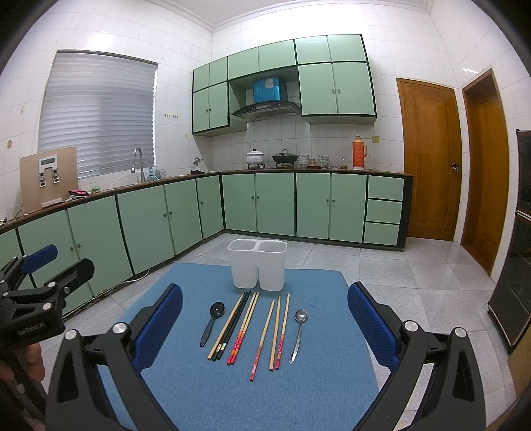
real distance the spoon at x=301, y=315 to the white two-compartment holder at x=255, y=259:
18.1 cm.
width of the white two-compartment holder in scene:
14.3 cm.
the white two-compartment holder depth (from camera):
51.4 cm.
